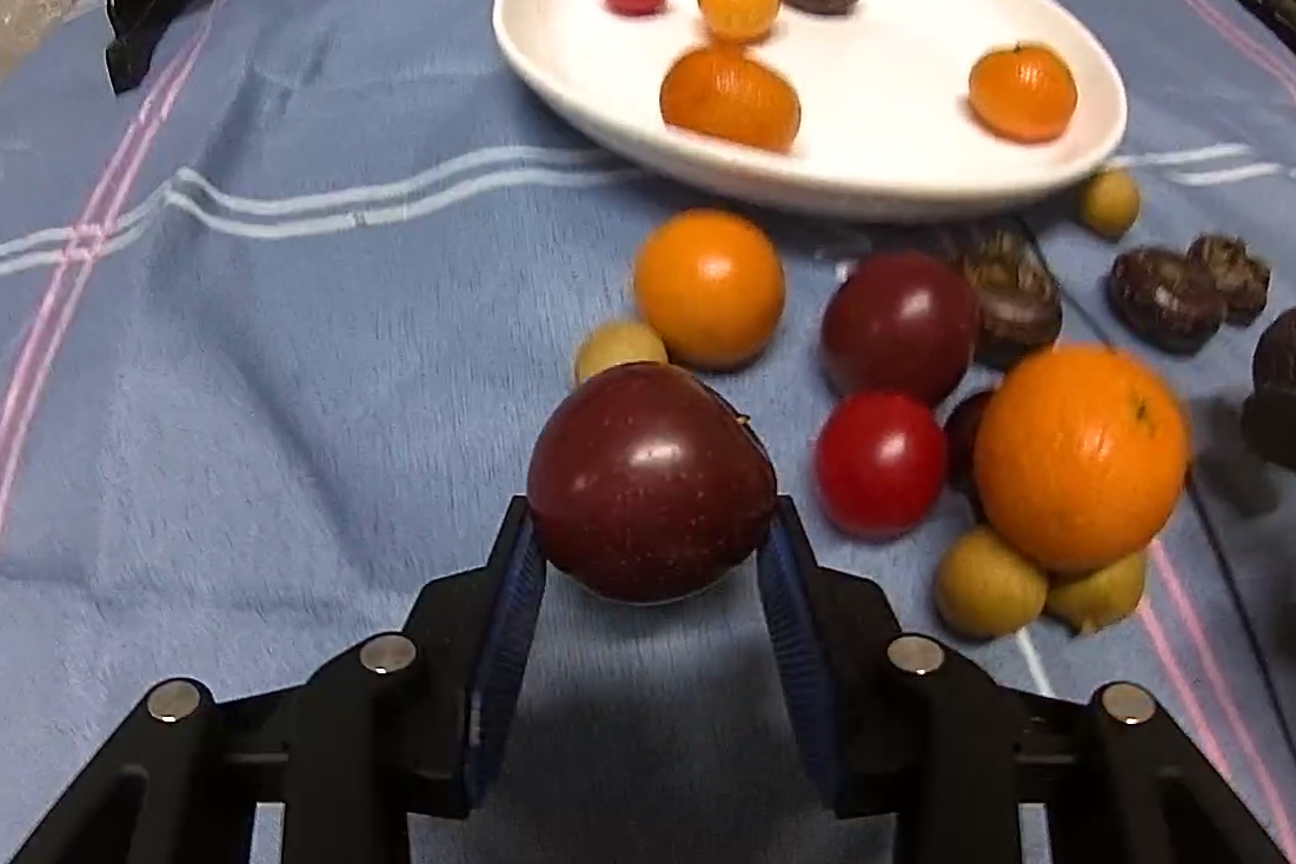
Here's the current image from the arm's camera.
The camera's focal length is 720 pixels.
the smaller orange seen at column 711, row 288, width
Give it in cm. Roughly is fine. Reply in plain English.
It's about 4 centimeters across.
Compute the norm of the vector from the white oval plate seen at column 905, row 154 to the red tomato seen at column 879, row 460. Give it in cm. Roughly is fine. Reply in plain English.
It comes to 14 centimeters.
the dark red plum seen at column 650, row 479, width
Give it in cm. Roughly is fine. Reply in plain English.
The dark red plum seen at column 650, row 479: about 4 centimeters.
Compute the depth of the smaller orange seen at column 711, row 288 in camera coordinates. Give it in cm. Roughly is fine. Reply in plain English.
17 centimeters.
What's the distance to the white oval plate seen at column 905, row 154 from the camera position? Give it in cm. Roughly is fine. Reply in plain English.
Roughly 24 centimeters from the viewpoint.
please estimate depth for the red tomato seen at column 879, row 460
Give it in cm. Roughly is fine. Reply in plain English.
It's 14 centimeters away.
